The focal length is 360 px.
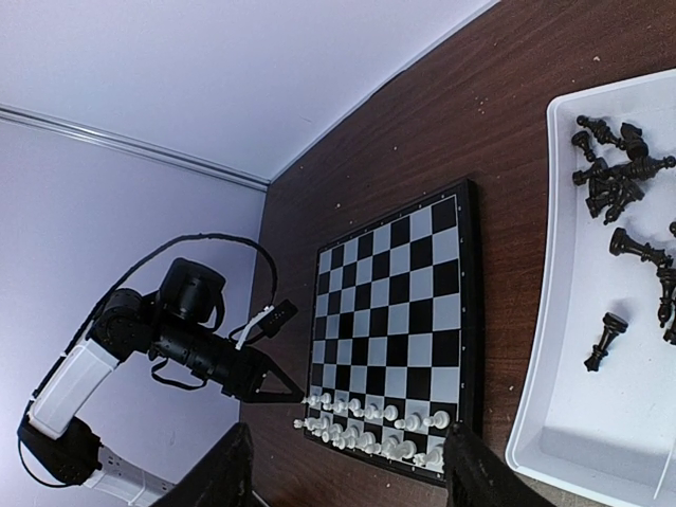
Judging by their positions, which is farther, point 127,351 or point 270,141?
point 270,141

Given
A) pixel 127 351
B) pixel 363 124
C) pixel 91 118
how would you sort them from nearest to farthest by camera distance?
pixel 127 351, pixel 363 124, pixel 91 118

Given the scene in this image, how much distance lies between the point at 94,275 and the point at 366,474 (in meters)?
0.686

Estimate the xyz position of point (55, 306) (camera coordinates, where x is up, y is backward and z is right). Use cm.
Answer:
(-11.6, -61.1, -61.6)

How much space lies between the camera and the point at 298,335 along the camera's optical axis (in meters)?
0.573

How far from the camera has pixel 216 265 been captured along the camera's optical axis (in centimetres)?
82.2

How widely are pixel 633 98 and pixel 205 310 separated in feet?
1.530

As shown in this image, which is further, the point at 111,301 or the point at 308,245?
the point at 308,245

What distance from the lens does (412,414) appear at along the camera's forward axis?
309 mm

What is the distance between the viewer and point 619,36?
0.203 meters

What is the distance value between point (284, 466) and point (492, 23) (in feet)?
2.315

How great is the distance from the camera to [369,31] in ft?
1.470

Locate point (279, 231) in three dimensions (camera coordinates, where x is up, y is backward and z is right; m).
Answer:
(0.046, -0.747, -0.122)

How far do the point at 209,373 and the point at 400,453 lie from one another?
244mm

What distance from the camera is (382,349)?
0.368m

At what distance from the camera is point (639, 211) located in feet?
0.603

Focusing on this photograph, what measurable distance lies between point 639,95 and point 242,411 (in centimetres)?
83.1

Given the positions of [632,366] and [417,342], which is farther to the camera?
[417,342]

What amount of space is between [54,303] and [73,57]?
20.01 inches

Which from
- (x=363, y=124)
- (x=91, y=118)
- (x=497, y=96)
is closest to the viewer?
(x=497, y=96)

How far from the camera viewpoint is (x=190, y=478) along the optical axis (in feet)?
0.206

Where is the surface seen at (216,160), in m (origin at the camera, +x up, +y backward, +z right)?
(0.232, -0.845, -0.305)

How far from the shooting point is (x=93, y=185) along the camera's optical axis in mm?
706
